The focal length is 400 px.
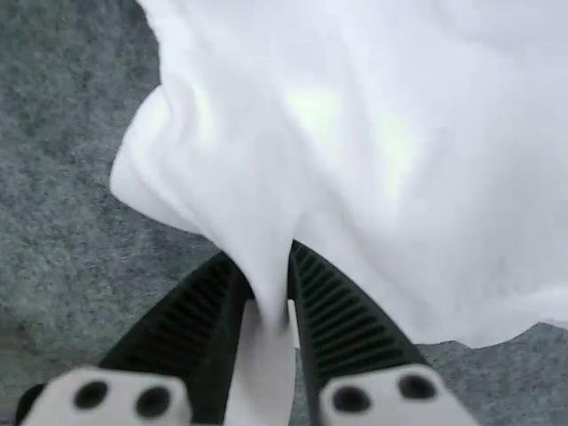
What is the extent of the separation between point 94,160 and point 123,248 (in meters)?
0.04

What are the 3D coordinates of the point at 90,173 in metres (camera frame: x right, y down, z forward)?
(-0.076, -0.014, 0.163)

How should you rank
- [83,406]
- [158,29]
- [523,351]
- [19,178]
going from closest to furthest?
1. [83,406]
2. [158,29]
3. [19,178]
4. [523,351]

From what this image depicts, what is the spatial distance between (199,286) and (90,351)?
13.8 centimetres

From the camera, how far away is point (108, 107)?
15.1 cm

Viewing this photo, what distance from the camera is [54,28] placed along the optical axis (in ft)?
0.45

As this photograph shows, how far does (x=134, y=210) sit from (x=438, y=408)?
0.456 ft

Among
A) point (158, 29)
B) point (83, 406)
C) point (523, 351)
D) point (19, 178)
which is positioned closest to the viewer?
point (83, 406)

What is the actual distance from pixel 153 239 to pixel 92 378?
0.10 metres

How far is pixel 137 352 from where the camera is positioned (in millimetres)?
86

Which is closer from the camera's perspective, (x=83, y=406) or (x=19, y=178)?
(x=83, y=406)

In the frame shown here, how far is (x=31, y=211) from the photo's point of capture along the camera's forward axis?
0.17 metres

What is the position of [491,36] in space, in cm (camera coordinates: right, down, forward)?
(7.4, -5.9, 14.0)

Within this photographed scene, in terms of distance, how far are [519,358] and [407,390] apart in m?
0.18

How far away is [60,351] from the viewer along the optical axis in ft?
0.69

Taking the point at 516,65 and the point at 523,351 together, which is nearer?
the point at 516,65

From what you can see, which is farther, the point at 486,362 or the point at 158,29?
the point at 486,362

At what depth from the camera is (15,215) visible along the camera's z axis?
0.564 feet

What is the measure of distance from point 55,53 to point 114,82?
0.069ft

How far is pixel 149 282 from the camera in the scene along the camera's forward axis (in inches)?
7.44

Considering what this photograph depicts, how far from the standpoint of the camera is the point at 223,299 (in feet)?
0.34

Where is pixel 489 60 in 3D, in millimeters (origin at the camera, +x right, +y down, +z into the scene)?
(75, -52, 144)

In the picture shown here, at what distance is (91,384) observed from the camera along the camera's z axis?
76mm
